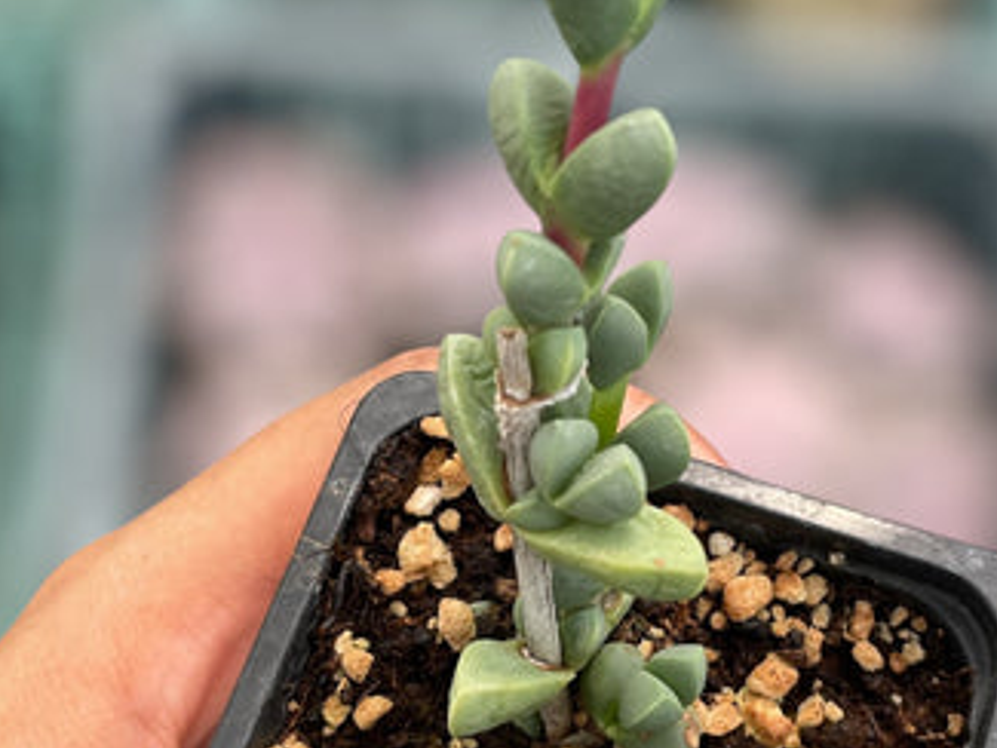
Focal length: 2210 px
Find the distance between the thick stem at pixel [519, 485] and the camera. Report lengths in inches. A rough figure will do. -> about 8 inches
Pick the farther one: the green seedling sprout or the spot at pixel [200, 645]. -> the spot at pixel [200, 645]
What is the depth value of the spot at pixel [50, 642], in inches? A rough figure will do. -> about 11 inches
